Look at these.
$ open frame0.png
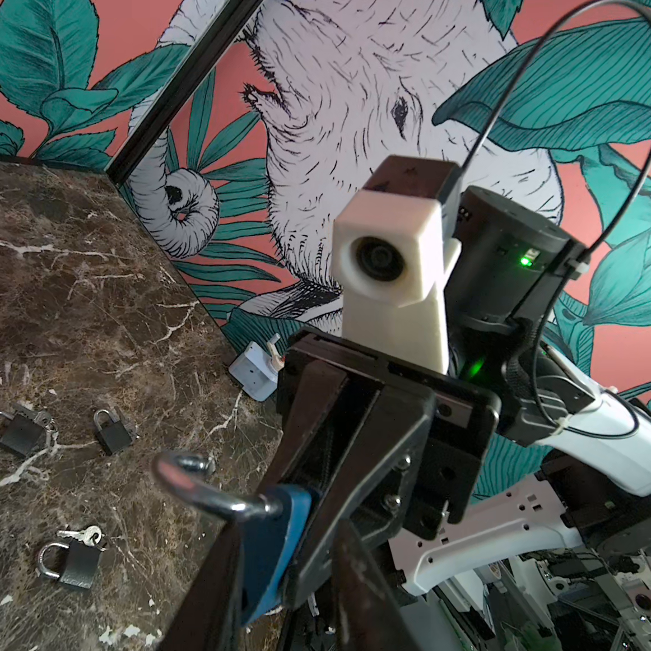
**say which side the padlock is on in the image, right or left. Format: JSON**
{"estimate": "left"}

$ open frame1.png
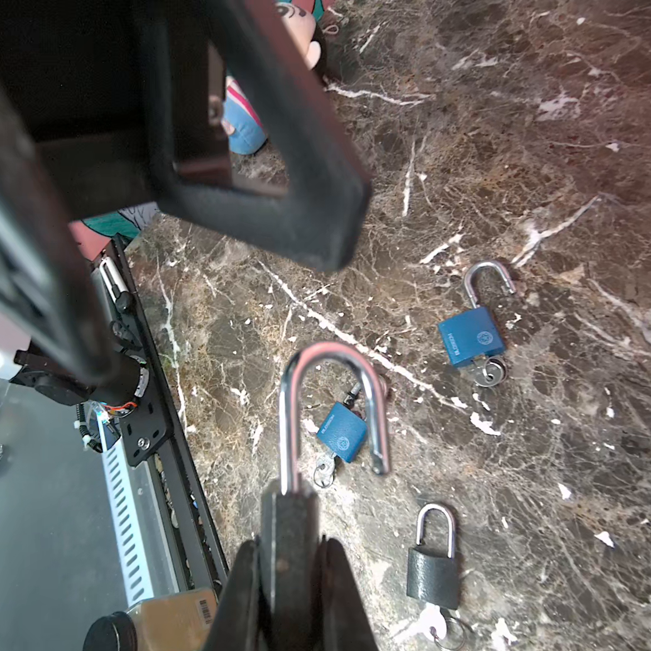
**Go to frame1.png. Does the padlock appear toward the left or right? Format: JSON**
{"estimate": "right"}

